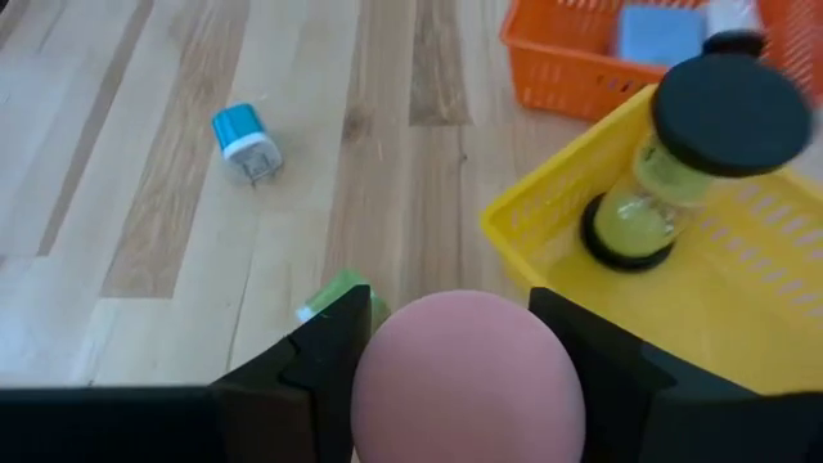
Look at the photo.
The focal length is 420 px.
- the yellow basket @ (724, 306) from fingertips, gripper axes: 5.6 inches to the right, 1.9 inches down, 3.2 inches forward.
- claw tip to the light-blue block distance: 9.1 inches.
